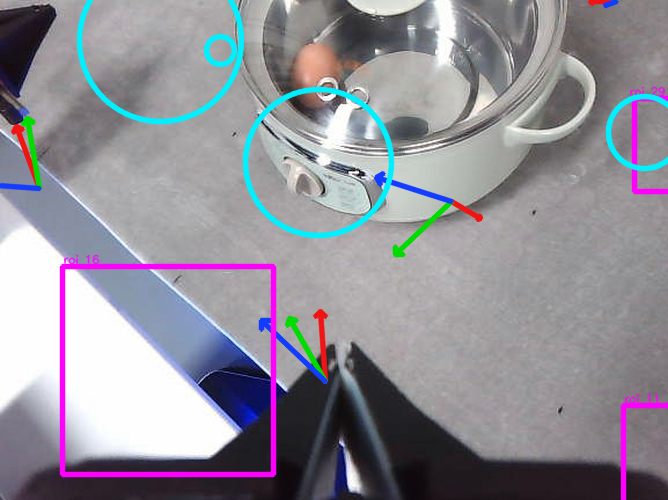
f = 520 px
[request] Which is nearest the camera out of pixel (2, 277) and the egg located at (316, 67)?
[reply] Pretty sure it's the egg located at (316, 67).
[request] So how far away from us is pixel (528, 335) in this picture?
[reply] That's 42.1 cm.
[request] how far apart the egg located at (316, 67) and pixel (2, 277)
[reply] My estimate is 36.9 cm.
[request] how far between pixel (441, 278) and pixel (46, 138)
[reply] Looks like 44.6 cm.
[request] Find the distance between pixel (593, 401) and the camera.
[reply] Maybe 39.7 cm.
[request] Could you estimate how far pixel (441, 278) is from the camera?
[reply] Pixel (441, 278) sits about 45.0 cm away.
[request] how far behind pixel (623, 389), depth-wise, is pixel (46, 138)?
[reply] Pixel (46, 138) is farther by 17.8 cm.
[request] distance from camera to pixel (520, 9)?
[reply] 40.5 cm or so.
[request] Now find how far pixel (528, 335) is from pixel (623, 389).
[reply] Approximately 7.8 cm.
